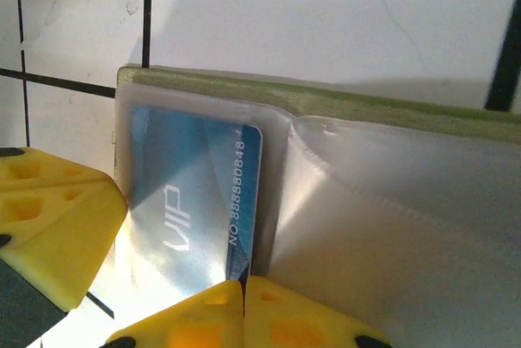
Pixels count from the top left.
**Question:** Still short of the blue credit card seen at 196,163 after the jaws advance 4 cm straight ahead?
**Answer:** no

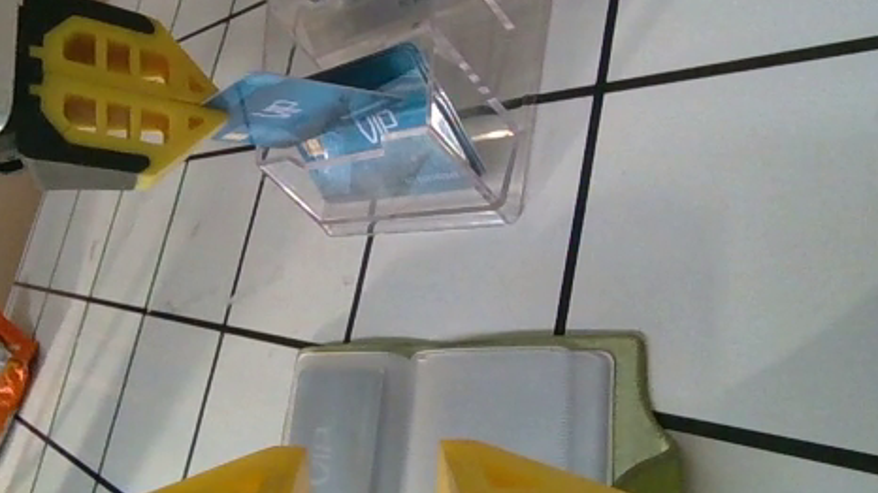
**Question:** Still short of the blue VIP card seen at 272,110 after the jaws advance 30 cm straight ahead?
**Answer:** no

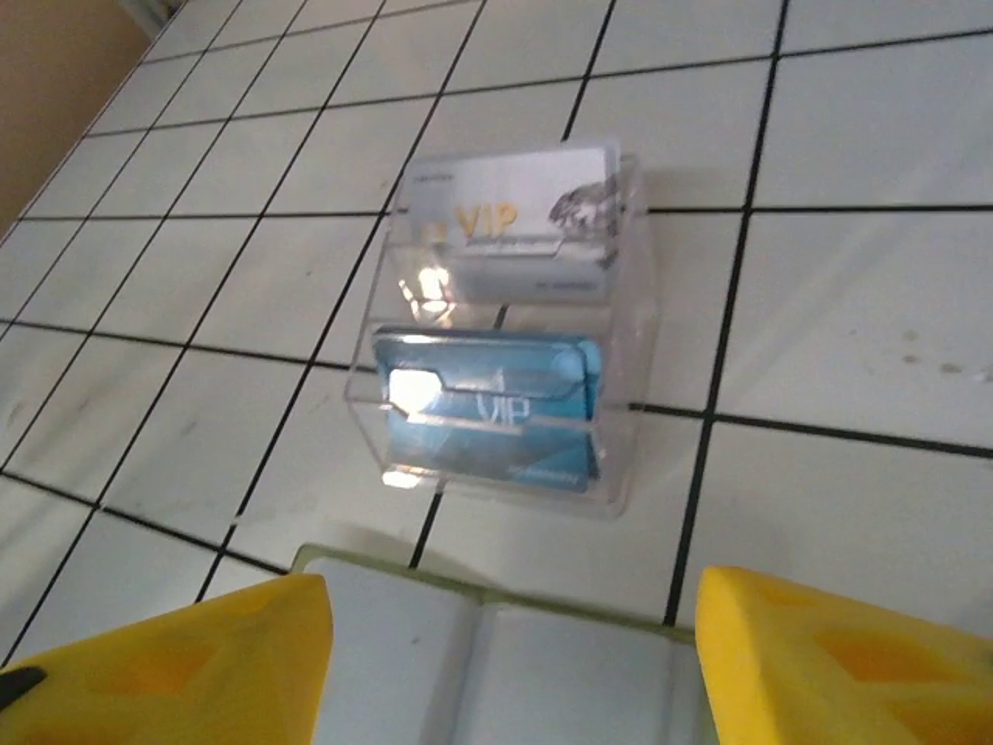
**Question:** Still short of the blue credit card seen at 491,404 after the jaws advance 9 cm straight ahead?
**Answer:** yes

